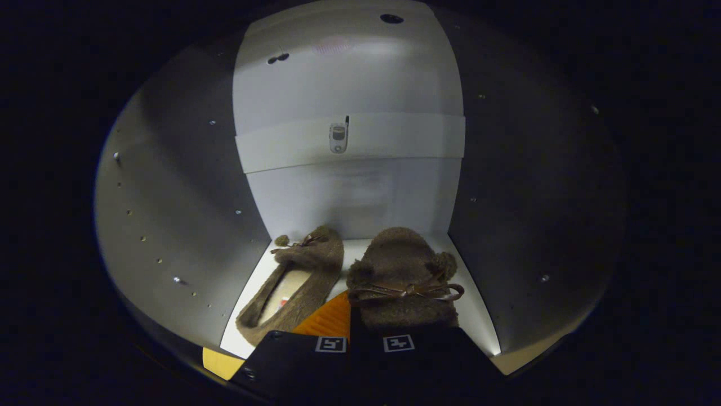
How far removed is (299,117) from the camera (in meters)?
0.226

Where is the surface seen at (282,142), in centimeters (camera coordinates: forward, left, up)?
(24.8, 12.7, 12.0)

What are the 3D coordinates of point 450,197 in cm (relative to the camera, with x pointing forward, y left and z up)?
(31.8, -15.9, 2.8)

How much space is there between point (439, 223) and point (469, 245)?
0.088m

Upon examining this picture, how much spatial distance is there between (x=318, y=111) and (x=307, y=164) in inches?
3.83

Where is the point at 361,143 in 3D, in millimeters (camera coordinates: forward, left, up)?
(257, 4, 113)

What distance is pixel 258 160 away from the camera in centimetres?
26.2

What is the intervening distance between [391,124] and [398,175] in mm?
93

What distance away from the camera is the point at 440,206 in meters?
0.328

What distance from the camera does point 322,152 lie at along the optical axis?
26.3 centimetres

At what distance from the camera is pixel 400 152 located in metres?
0.267

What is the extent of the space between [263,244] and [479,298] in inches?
16.46

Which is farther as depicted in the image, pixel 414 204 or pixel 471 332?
pixel 414 204

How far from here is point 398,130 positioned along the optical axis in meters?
0.247

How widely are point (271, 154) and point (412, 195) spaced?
250 millimetres

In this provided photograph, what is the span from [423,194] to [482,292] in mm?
221

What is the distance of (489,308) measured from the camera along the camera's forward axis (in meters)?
0.195

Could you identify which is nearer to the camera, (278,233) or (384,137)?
(384,137)

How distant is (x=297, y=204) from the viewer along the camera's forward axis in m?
0.316

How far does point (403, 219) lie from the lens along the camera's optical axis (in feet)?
1.127
